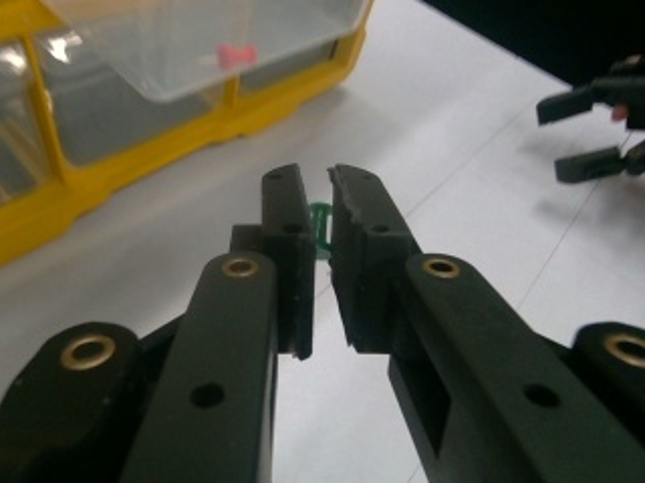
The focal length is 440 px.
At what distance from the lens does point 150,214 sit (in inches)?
10.00

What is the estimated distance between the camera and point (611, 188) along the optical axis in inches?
16.23

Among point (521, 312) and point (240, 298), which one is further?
point (521, 312)

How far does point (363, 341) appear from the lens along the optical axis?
93mm

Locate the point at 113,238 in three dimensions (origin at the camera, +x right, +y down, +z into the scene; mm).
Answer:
(-118, -2, 237)

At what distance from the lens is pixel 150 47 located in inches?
4.84

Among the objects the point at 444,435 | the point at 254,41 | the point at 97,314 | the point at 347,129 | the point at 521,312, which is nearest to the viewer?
the point at 444,435

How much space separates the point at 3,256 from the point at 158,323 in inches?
3.28

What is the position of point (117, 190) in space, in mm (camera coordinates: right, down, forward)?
(-125, -31, 257)

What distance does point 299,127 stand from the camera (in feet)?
1.12

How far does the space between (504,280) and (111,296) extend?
24.5 cm

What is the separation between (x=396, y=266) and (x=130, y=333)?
0.05 m

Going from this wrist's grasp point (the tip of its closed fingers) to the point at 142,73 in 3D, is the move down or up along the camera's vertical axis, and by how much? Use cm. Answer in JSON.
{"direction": "up", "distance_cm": 4.7}

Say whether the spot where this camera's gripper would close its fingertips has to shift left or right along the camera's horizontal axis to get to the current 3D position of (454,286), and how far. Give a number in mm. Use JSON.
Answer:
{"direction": "right", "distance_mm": 27}

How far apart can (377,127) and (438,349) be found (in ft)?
1.06

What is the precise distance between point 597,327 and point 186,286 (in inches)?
7.84

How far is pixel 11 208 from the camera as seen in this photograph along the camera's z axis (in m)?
0.20

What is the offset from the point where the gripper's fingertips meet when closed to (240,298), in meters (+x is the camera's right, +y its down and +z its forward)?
(-0.009, 0.014, -0.037)

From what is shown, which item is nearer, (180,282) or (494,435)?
(494,435)

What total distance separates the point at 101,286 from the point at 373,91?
0.968ft

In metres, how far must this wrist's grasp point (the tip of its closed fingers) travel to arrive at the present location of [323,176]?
0.21

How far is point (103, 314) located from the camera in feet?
0.69

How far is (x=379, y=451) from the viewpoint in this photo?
208 millimetres

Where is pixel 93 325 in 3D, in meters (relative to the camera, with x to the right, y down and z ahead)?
(-0.035, 0.013, 0.064)

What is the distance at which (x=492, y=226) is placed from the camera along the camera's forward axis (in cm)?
33.4

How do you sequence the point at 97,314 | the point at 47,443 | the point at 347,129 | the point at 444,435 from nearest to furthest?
the point at 47,443, the point at 444,435, the point at 97,314, the point at 347,129

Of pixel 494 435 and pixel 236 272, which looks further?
pixel 236 272
